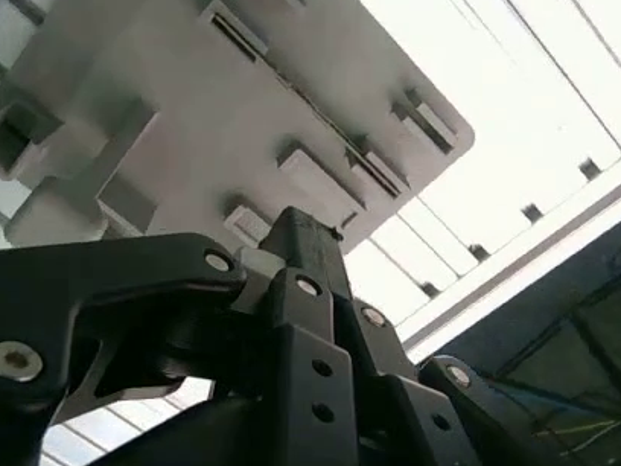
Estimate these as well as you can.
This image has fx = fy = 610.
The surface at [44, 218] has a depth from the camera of 214 millimetres.
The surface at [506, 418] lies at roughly 116 millimetres from the camera.
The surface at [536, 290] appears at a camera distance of 1353 millimetres.
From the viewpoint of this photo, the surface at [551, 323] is 1391 millimetres away.
